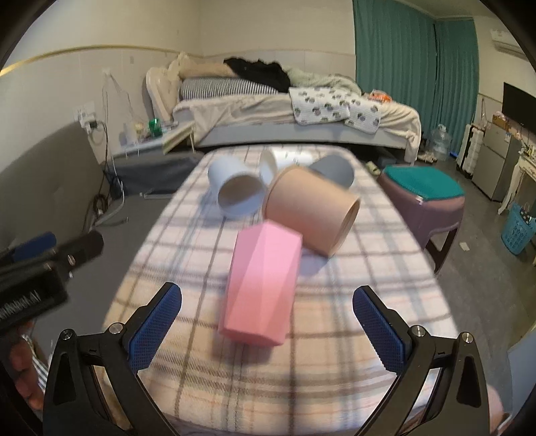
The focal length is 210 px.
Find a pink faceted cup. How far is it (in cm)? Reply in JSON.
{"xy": [263, 285], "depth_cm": 15.0}
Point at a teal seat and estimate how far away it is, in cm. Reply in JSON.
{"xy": [424, 195], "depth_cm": 41.4}
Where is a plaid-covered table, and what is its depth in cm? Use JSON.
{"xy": [352, 335], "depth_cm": 15.7}
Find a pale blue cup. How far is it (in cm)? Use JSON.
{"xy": [235, 191], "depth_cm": 30.8}
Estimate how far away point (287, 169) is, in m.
0.231
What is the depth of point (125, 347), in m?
0.053
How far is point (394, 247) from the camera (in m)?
0.236
